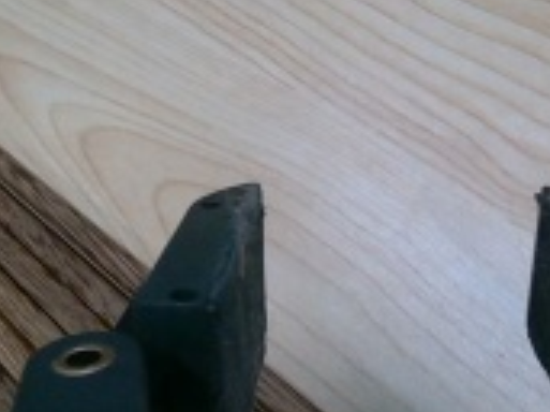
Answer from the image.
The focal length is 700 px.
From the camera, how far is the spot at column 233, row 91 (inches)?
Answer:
about 7.5 in
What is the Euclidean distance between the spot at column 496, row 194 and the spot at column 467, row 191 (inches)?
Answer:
about 0.3 in
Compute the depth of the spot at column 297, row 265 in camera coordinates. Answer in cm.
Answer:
about 15.7 cm
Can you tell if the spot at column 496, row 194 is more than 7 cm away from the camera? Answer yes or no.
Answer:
yes
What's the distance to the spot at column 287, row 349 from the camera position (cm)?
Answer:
about 14.6 cm
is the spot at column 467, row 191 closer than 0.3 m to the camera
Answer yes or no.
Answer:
yes
